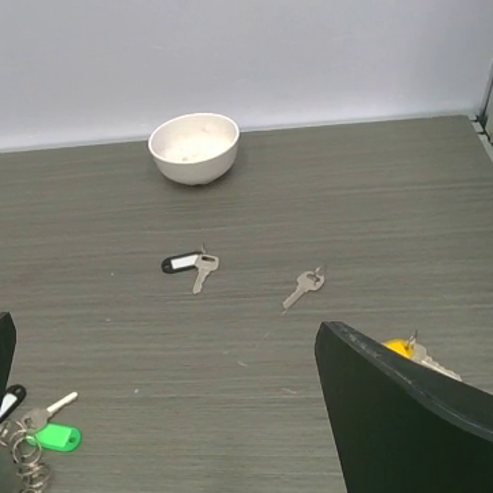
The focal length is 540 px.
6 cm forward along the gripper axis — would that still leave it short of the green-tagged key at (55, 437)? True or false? true
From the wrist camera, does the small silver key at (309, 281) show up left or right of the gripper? right
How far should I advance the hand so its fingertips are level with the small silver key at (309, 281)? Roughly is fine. 24 cm
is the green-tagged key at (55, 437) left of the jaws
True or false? true
